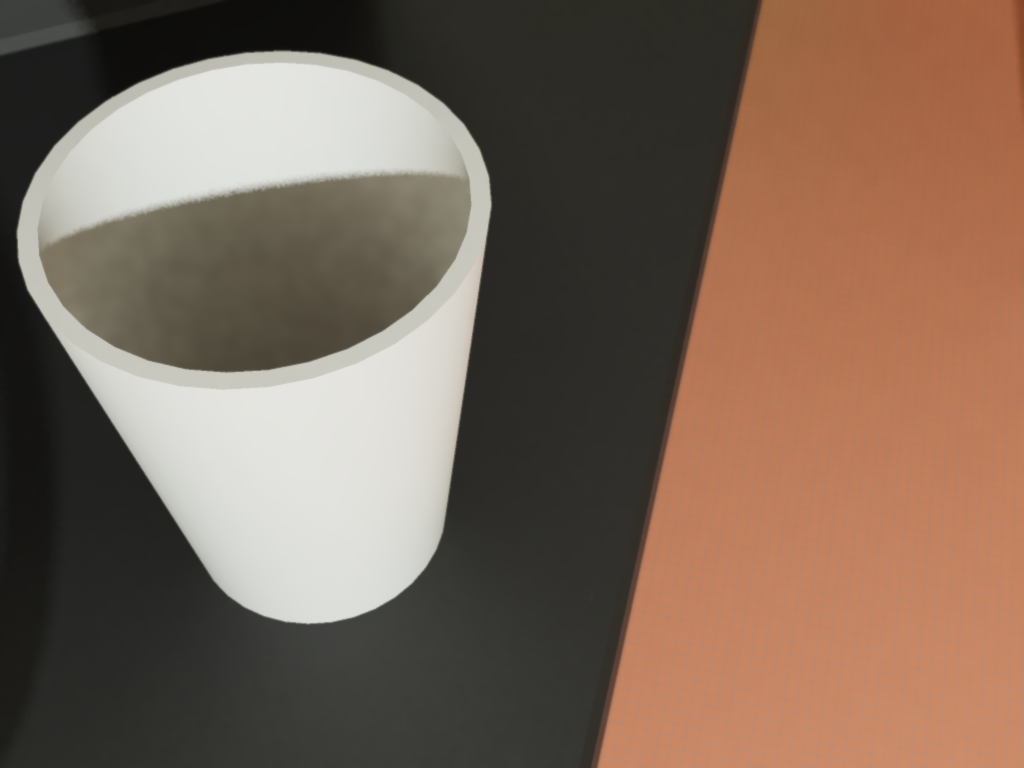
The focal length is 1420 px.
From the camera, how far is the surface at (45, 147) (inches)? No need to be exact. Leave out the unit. 14
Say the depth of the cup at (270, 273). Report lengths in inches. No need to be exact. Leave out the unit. 11
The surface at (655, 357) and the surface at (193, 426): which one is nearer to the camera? surface at (193, 426)
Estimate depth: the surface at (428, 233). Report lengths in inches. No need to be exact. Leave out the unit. 10
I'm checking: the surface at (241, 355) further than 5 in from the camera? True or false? True
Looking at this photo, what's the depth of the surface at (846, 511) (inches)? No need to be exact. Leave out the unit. 42
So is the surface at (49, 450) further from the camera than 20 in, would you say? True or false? False
